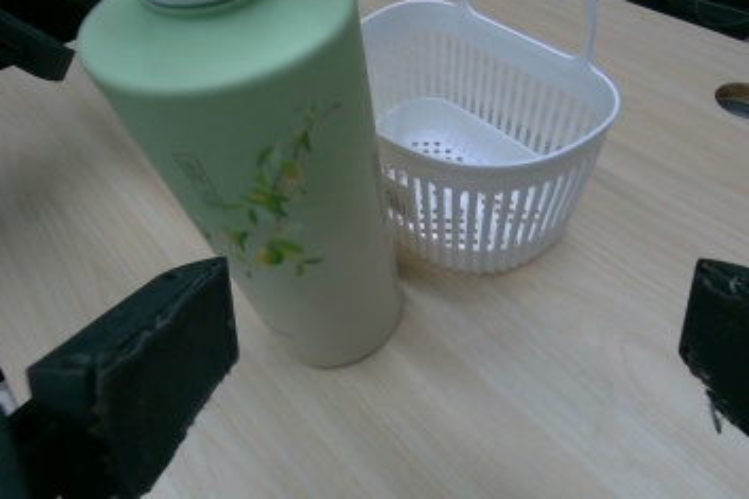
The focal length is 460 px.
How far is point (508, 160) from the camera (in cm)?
32.8
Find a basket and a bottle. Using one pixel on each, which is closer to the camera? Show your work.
Basket: pixel (497, 107), depth: about 31.1 cm
Bottle: pixel (225, 69), depth: about 11.2 cm
Depths: 11.2 < 31.1
Closer to the camera: bottle
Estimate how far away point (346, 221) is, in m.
0.170
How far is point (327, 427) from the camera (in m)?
0.237
